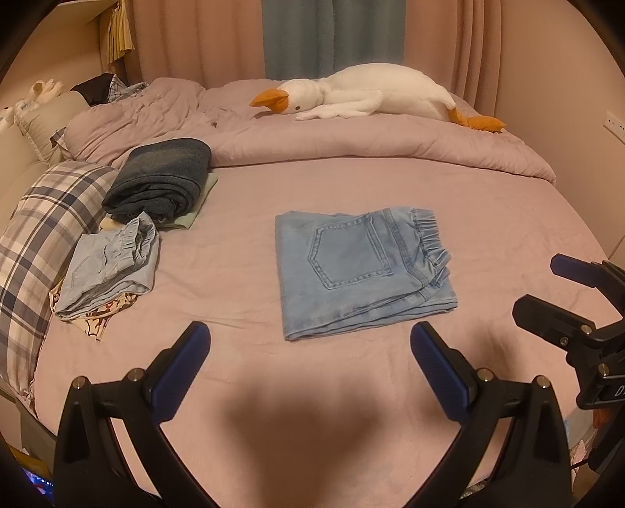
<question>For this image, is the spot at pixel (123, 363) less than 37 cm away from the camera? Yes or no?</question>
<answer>Yes.</answer>
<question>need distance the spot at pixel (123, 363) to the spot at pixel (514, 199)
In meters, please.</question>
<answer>~0.836 m.</answer>
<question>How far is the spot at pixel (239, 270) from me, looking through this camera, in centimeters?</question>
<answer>~32.3 cm.</answer>
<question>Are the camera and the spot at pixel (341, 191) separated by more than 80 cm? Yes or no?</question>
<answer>No.</answer>
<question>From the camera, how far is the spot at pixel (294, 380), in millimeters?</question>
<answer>~223 mm.</answer>
